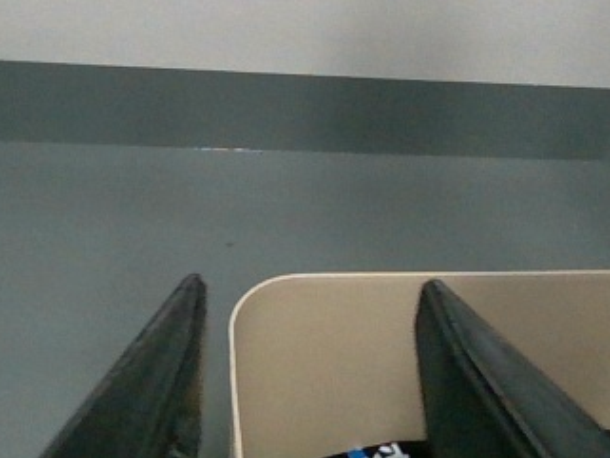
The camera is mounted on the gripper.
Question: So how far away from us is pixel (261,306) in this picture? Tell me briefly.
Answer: Close to 52 centimetres.

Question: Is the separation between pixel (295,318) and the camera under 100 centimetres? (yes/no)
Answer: yes

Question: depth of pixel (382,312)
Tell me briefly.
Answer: It's 56 centimetres away.

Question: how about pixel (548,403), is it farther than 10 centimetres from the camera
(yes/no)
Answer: no

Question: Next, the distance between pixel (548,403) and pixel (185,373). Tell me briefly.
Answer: Approximately 4 centimetres.

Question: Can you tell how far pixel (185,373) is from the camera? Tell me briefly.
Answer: It's 8 centimetres away.

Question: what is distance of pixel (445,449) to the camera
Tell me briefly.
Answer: The camera is 9 centimetres from pixel (445,449).

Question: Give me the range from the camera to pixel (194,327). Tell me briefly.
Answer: Its depth is about 9 centimetres.

